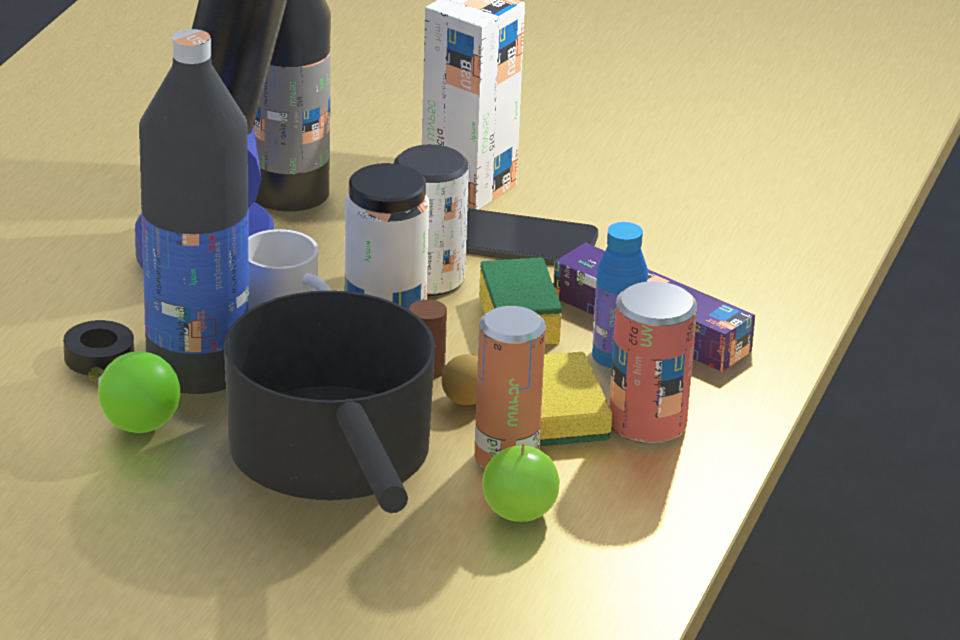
The distance separating the sponge at (572,402) and the spot at pixel (414,36) is roughly 74 centimetres.
Between the can at (652,362) and the pot at (330,366), the distance is 28 centimetres.
The can at (652,362) appears at a camera distance of 244 centimetres.
The spot at pixel (586,424) has a depth from the camera of 248 centimetres.
The straight-line distance between the ball at (461,379) and the spot at pixel (469,254) is 26 centimetres.
The range from the camera to the pot at (330,366) is 253 centimetres.
